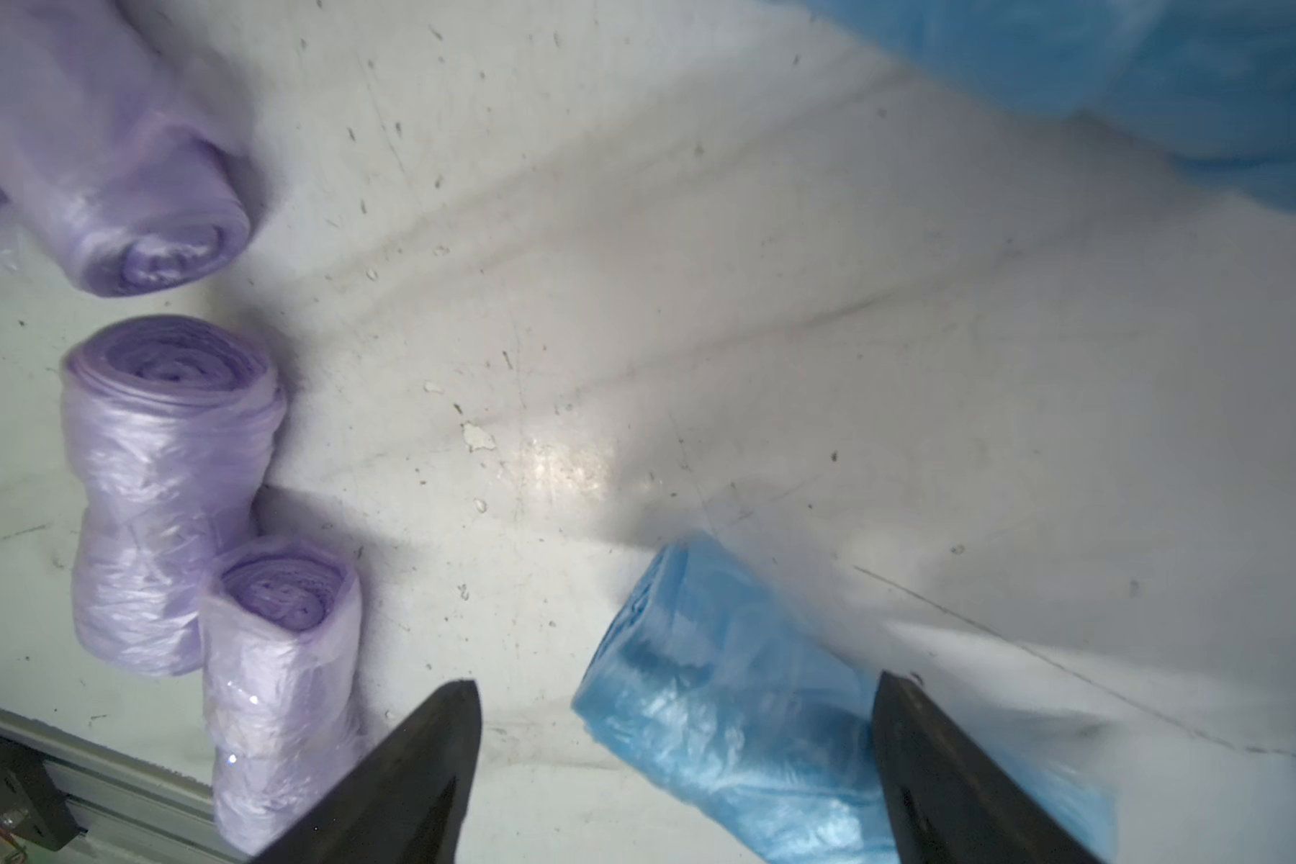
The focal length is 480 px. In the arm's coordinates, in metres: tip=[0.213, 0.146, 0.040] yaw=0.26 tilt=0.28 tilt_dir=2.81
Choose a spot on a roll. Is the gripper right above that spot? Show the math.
Roll: pixel (175, 406)
Going straight down, the gripper lands at: (678, 708)
Offset right in the picture ≈ -0.111 m
Offset up in the picture ≈ 0.050 m
Picture right, in the arm's axes = (cos(yaw), sin(yaw)) = (cos(0.26), sin(0.26)) = (0.966, 0.257)
Picture up, in the arm's axes = (-sin(yaw), cos(yaw)) = (-0.257, 0.966)
Move = offset right × picture right + offset up × picture up = -0.111 × (0.966, 0.257) + 0.050 × (-0.257, 0.966) = (-0.120, 0.020) m
Goal = tip + move = (0.213, 0.146) + (-0.120, 0.020) = (0.093, 0.166) m
Length of the move = √((-0.120)² + 0.020²) = 0.122 m
Lined up (within 0.02 m)? 0.122 ≥ 0.02, so no
